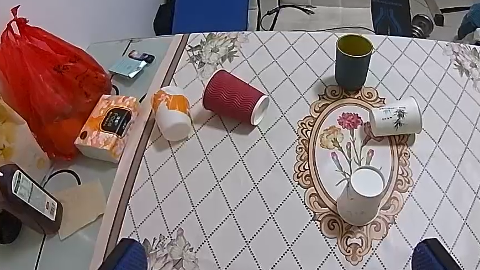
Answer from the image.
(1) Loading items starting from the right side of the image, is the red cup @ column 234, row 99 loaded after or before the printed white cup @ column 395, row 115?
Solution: After
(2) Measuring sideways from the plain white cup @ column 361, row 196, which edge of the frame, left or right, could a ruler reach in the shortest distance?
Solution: Right
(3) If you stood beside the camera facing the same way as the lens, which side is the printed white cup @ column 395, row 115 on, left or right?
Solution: Right
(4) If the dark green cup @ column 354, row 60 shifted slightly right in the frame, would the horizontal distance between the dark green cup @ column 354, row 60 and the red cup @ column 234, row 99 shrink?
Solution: No
